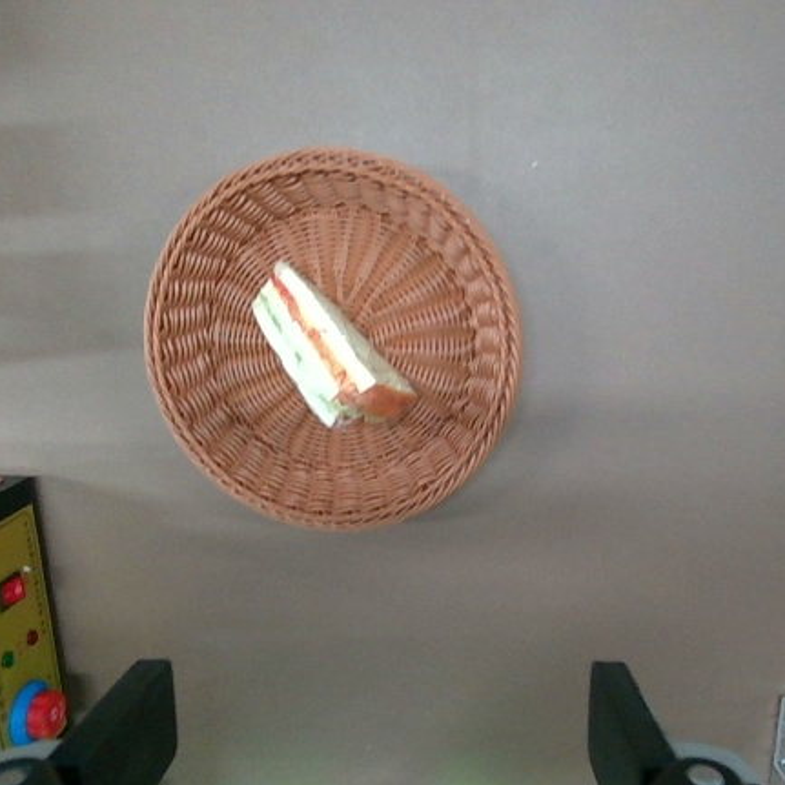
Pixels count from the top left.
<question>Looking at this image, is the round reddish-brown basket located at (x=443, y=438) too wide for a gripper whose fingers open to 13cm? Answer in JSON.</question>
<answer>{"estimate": true}</answer>
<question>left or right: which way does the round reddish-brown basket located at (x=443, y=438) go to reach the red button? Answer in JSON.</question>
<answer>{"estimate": "left"}</answer>
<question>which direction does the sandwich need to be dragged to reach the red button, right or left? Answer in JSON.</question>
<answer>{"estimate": "left"}</answer>
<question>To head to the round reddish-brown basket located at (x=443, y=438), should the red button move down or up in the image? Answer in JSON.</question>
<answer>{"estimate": "up"}</answer>
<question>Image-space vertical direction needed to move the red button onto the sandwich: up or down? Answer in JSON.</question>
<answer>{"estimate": "up"}</answer>
